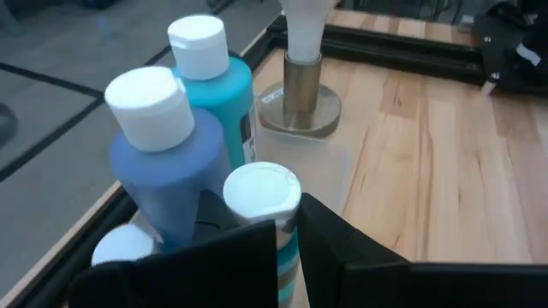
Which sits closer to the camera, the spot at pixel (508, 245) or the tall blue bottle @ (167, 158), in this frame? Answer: the tall blue bottle @ (167, 158)
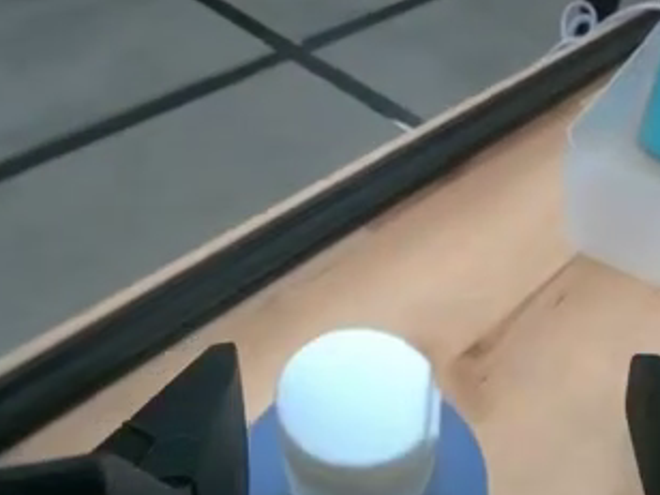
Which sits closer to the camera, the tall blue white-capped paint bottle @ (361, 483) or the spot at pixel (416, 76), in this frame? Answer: the tall blue white-capped paint bottle @ (361, 483)
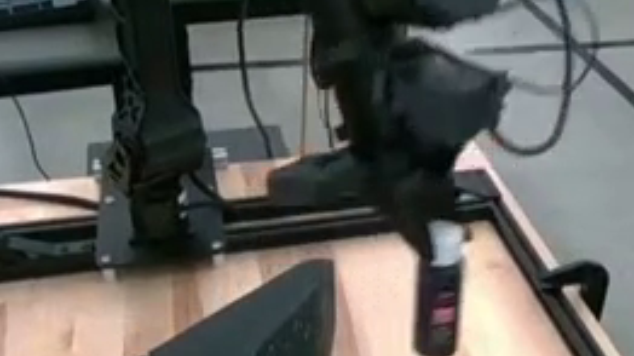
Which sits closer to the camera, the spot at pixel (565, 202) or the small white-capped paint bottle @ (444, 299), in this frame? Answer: the small white-capped paint bottle @ (444, 299)
